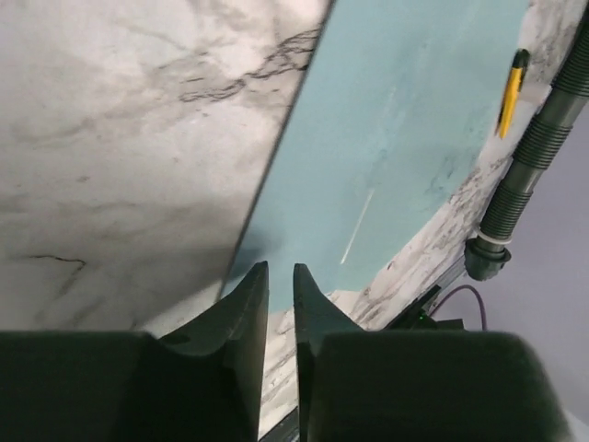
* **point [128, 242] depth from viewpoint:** 10 cm
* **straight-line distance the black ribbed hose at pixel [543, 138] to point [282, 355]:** 45 cm
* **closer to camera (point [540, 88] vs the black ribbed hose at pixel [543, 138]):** point [540, 88]
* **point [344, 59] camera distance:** 13 cm
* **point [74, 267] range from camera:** 10 cm
